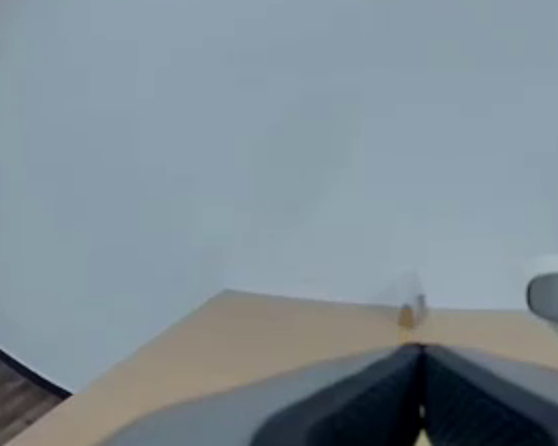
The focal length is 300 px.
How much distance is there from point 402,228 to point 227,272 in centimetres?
50.5

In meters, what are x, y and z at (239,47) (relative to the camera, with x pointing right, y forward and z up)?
(-0.139, 0.826, 0.490)

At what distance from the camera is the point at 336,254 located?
2.662 feet

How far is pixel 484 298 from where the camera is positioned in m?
0.699

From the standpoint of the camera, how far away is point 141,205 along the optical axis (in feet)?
3.162

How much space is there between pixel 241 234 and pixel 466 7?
0.914 m

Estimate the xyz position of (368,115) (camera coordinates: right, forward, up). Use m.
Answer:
(0.220, 0.741, 0.284)

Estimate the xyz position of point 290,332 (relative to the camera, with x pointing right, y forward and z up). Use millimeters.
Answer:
(16, 669, -239)

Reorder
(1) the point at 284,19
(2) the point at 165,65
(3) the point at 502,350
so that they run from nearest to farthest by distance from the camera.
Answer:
(3) the point at 502,350 < (1) the point at 284,19 < (2) the point at 165,65

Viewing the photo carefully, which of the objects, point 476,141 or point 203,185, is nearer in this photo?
point 476,141

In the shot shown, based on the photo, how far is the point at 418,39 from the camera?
673mm

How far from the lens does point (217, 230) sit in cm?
90.0

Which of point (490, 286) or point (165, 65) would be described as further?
point (165, 65)

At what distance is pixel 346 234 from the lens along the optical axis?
2.614ft

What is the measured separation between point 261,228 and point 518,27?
37.35 inches

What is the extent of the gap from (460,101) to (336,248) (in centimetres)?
52.7

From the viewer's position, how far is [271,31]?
2.603 ft

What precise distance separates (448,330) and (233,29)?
1004mm

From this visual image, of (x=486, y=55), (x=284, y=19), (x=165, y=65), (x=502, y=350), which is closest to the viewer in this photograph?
(x=502, y=350)

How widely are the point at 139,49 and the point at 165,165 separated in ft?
1.289

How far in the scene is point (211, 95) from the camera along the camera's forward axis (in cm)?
86.4

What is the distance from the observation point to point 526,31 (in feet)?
1.850

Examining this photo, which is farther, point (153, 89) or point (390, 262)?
point (153, 89)
